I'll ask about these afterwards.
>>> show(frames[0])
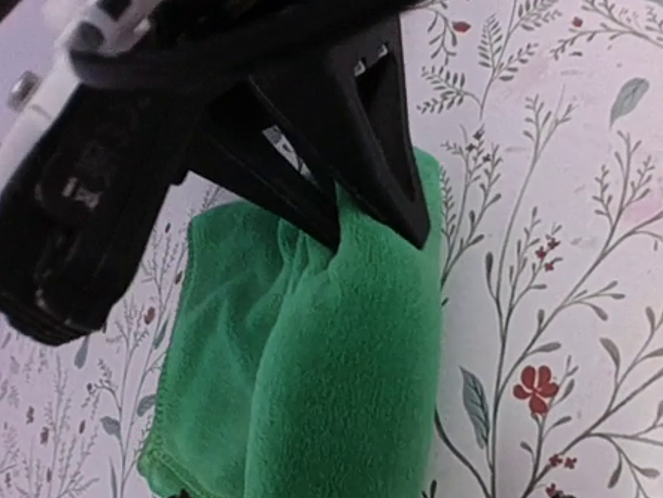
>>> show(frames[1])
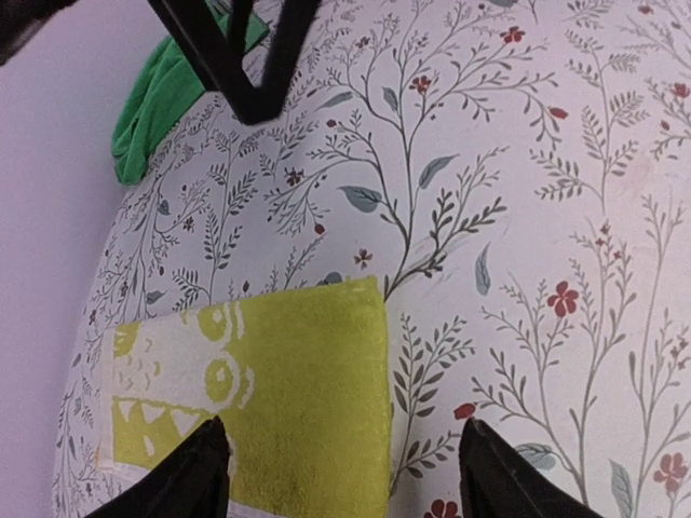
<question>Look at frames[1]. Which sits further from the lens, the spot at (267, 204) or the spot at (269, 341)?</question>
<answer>The spot at (267, 204) is farther.</answer>
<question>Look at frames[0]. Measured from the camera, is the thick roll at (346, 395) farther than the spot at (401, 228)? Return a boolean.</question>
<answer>false</answer>
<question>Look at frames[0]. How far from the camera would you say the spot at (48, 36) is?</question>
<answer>I'd say 514 millimetres.</answer>
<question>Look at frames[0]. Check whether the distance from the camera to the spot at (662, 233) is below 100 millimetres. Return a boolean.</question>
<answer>false</answer>
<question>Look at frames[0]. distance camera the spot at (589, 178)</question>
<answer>Looks like 167 millimetres.</answer>
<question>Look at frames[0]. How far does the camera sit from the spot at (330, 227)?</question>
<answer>Approximately 164 millimetres.</answer>
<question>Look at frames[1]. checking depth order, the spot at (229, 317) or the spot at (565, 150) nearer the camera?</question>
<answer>The spot at (565, 150), I think.</answer>
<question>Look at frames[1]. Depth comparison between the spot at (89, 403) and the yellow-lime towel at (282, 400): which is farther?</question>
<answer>I think the spot at (89, 403).</answer>
